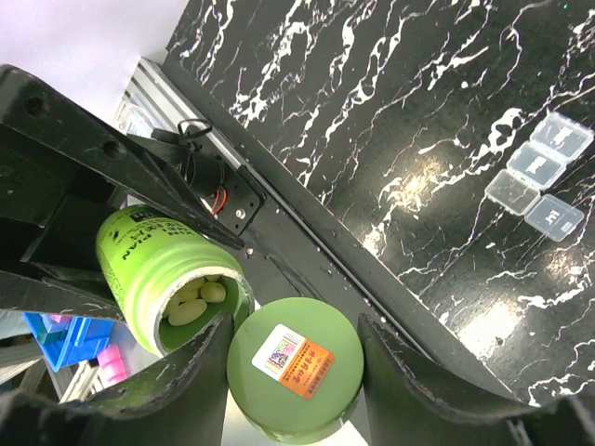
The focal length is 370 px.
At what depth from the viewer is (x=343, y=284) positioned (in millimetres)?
425

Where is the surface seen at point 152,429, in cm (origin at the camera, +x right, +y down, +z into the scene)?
(-2.7, 3.7, 6.5)

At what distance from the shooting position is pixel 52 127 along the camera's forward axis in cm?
14.7

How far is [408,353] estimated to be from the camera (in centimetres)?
9.7

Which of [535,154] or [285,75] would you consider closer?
[535,154]

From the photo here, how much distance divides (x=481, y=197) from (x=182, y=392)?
345mm

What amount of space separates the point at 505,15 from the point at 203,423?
406 millimetres

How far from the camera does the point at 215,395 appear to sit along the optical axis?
10.7 centimetres

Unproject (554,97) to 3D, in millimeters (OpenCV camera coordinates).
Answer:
(222, -114, 315)

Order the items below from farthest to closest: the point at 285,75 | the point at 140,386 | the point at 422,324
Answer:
the point at 285,75 > the point at 422,324 > the point at 140,386

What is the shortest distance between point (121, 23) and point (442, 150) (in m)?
0.523

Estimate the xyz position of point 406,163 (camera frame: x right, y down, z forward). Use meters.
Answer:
(0.113, -0.068, 0.389)

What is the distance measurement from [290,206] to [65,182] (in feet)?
1.014

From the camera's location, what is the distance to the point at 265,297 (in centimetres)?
48.1

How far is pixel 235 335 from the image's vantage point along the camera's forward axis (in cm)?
12.9

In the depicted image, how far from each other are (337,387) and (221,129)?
0.478 metres

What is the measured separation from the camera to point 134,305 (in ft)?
0.435

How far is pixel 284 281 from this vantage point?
46.6 centimetres

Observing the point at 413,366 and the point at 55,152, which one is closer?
the point at 413,366

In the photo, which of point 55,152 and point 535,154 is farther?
point 535,154

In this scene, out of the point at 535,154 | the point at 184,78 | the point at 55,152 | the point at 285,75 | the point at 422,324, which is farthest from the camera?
the point at 184,78

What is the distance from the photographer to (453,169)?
364 millimetres

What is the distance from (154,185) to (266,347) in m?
0.094
